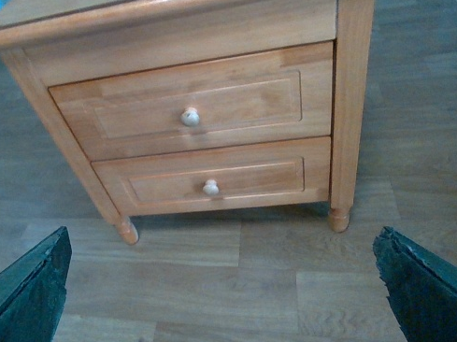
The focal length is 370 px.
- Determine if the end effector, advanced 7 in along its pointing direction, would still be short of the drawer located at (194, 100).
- Yes
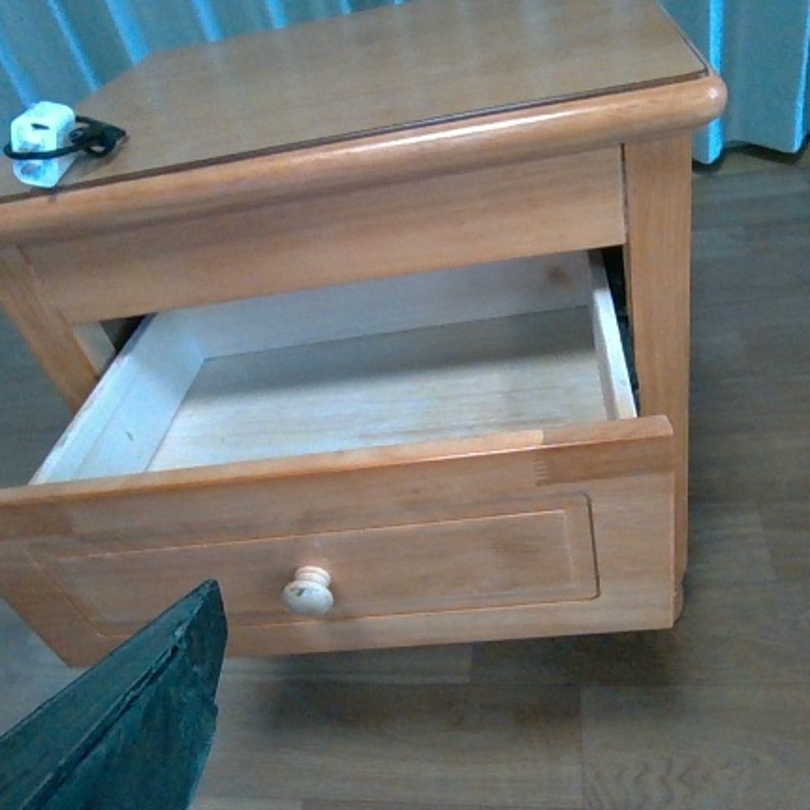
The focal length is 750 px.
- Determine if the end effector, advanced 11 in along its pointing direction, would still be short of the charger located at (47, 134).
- Yes
